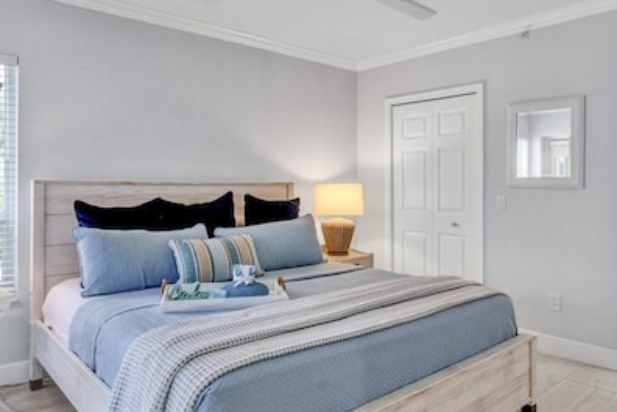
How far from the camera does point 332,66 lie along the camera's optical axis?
461cm

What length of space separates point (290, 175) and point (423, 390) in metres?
2.66

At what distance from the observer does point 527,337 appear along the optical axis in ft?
8.25

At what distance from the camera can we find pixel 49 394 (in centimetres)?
277

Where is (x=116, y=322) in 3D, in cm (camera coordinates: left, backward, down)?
(81, -201, 49)

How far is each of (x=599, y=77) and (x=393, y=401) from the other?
8.87ft

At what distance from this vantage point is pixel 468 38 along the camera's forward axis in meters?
3.89

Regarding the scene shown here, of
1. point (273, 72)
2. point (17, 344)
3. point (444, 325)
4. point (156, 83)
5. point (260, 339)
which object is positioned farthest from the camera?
point (273, 72)

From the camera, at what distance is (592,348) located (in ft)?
10.8

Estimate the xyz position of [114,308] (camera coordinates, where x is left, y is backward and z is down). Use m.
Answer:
(0.88, -2.17, 0.46)

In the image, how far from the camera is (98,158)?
316cm

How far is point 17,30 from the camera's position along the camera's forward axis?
2.85m

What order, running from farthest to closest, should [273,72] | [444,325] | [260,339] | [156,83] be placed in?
[273,72] → [156,83] → [444,325] → [260,339]

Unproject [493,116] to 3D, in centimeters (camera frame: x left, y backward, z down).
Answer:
(-145, -380, -71)

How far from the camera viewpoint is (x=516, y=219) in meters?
3.69

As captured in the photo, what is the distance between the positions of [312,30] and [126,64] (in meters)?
1.44

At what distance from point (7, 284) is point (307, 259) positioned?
1860 millimetres

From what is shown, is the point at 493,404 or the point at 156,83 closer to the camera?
the point at 493,404

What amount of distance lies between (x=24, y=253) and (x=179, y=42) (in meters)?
1.80

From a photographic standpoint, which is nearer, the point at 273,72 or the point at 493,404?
the point at 493,404

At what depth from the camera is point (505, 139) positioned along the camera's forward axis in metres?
3.72

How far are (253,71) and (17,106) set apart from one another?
5.89ft

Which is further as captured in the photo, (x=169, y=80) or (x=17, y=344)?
(x=169, y=80)
